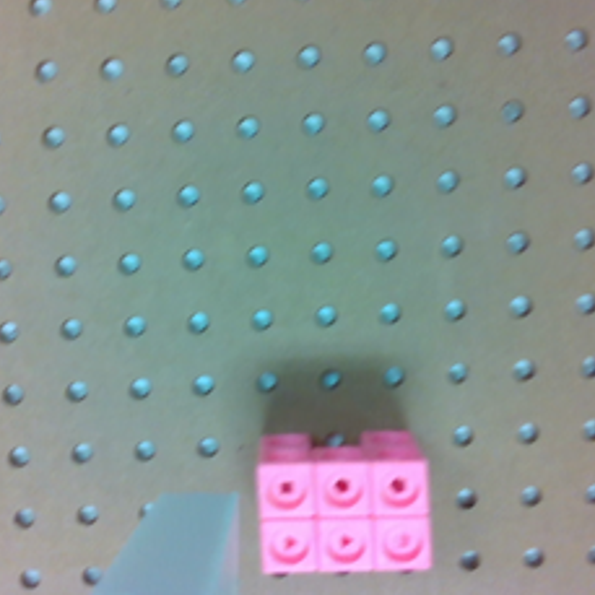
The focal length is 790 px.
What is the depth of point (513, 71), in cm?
30.4
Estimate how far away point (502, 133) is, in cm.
30.6
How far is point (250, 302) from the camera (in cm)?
31.3
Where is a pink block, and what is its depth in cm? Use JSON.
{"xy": [401, 539], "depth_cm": 27.9}
